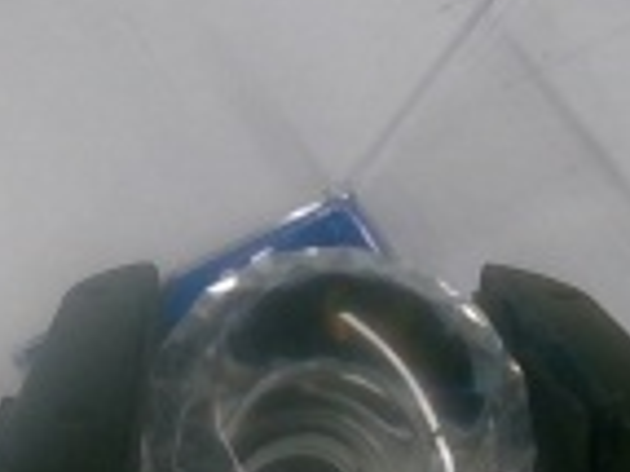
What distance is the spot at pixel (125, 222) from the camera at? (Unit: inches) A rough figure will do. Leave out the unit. 9
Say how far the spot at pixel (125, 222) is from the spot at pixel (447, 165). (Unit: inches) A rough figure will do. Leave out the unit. 3
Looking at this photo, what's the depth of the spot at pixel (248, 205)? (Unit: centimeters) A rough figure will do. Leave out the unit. 24
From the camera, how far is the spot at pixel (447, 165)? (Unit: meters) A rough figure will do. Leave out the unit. 0.26
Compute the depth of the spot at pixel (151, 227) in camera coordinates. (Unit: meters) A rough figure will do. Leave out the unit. 0.23
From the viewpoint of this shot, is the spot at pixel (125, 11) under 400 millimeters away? Yes
